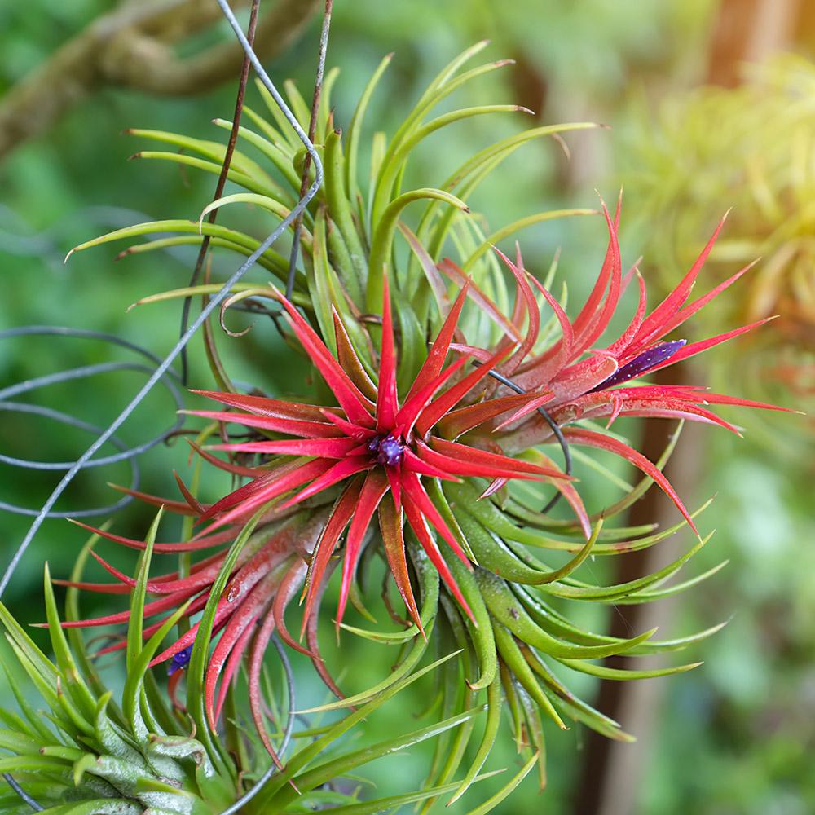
| measured depth of the red leaf at [328, 546] (cm) | 22.8 |
| point-to-point distance the red leaf at [328, 546]–the purple bloom at [641, 363] (cm) | 7.6 |
